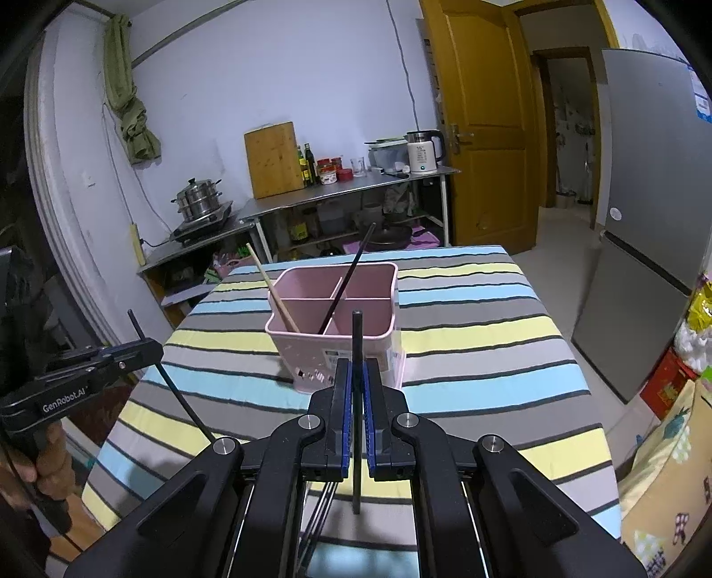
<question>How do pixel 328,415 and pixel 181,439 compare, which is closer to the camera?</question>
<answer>pixel 328,415</answer>
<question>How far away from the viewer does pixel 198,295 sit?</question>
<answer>1348 millimeters</answer>
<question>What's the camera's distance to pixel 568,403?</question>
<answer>234 millimeters</answer>
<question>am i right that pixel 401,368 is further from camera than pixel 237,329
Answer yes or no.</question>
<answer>no</answer>
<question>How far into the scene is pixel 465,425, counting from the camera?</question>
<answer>264 millimeters</answer>
